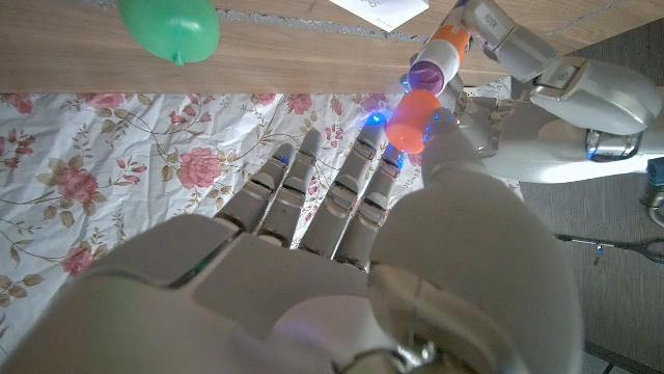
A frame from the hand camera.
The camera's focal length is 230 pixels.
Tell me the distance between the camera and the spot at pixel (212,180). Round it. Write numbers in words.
Fifty centimetres
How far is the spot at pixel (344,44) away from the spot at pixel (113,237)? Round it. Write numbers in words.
Fifty-two centimetres
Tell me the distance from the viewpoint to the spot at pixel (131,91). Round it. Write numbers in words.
Forty-two centimetres
